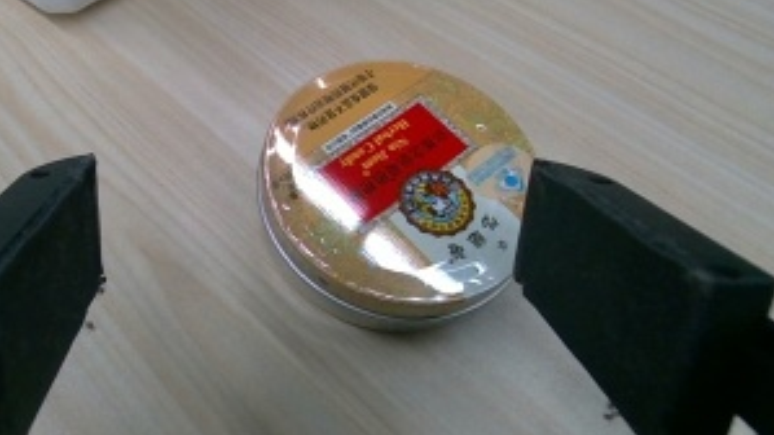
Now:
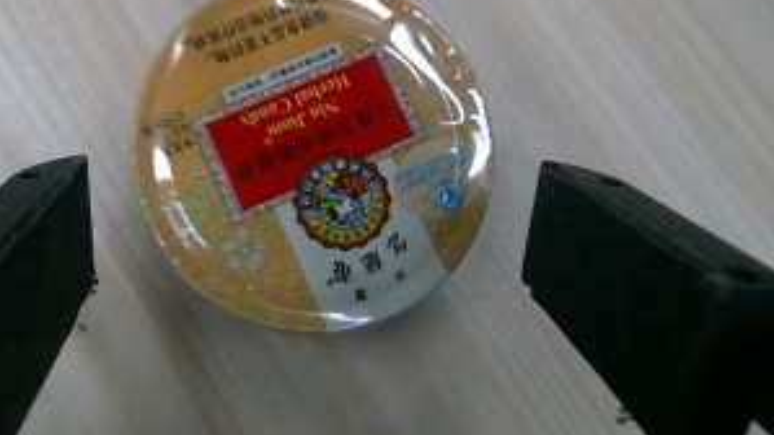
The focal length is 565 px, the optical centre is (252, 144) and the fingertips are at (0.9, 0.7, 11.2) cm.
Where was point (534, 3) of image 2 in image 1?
[509, 70]
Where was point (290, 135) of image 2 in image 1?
[380, 166]
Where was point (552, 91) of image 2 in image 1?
[550, 123]
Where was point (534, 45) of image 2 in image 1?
[522, 96]
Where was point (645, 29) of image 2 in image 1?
[594, 69]
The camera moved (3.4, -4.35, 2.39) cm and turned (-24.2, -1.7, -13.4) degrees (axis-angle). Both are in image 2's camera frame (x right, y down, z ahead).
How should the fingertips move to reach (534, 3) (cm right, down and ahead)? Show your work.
Match in image 1: (509, 70)
Lens distortion: small
Corrected for the turn = (509, 70) rotated by (24.2, 1.7, 13.4) degrees = (609, -125)
Shift in y = -125 - 3 = -128 px
Pixels from centre = -125 - 144 = -269 px
Depth = (focal length · move down - pixels from centre · move ahead) / shift = (565 · (-4.35) - (-269) · 2.39) / (-128) = (-2457.75 - (-642.91)) / (-128) = -1814.84 / (-128) = 14.2 cm
Right of the camera = (x - centre x) · depth / focal length = (534 - 252) · 14.2 / 565 = 7.1 cm
Down from the camera = (y - centre y) · depth / focal length = (3 - 144) · 14.2 / 565 = -3.5 cm
From the fingertips = (right, down, depth) - fingertips = (7.1, -3.5, 14.2) - (0.9, 0.7, 11.2) = (6.2, -4.2, 3.0) cm
If I closed now, would that point be between the fingertips? no
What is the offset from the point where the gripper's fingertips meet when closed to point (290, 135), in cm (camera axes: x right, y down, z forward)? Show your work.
Match in image 1: (380, 166)
Lens distortion: small
Corrected for the turn = (380, 166) rotated by (24.2, 1.7, 13.4) degrees = (427, -47)
Shift in y = -47 - 135 = -182 px
Pixels from centre = -47 - 144 = -191 px
Depth = (focal length · move down - pixels from centre · move ahead) / shift = (565 · (-4.35) - (-191) · 2.39) / (-182) = (-2457.75 - (-456.49)) / (-182) = -2001.26 / (-182) = 11.0 cm
Right of the camera = (x - centre x) · depth / focal length = (290 - 252) · 11.0 / 565 = 0.7 cm
Down from the camera = (y - centre y) · depth / focal length = (135 - 144) · 11.0 / 565 = -0.2 cm
From the fingertips = (right, down, depth) - fingertips = (0.7, -0.2, 11.0) - (0.9, 0.7, 11.2) = (-0.2, -0.9, -0.2) cm
If I closed now, would that point be between the fingertips? yes
